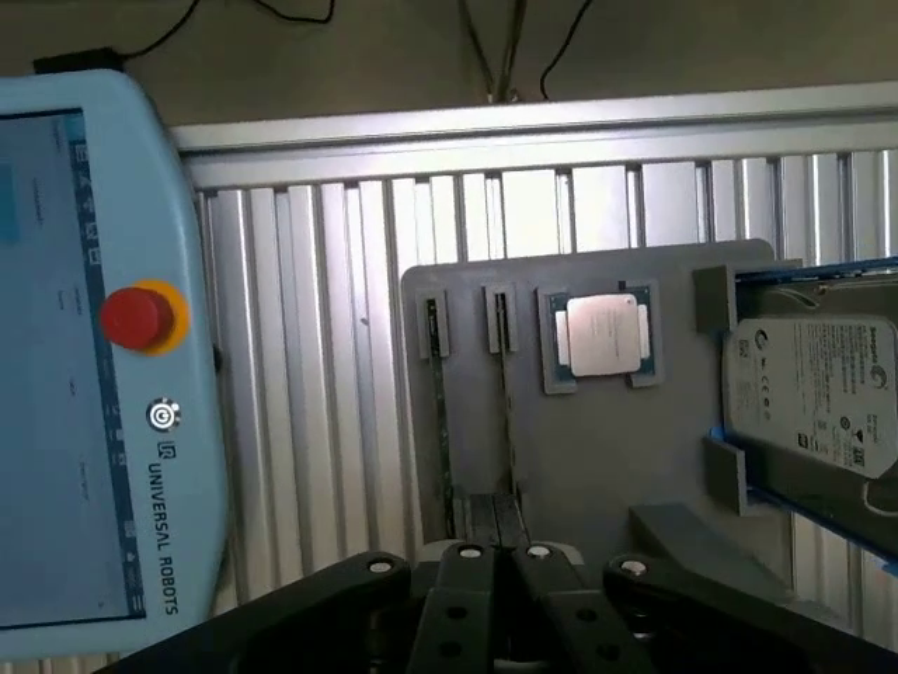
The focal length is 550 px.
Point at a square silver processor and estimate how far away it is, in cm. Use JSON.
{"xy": [599, 343], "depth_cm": 29.5}
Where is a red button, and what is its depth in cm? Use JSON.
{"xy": [135, 315], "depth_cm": 25.6}
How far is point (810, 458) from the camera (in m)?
0.234
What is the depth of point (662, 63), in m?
1.126
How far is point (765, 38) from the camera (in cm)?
112.5
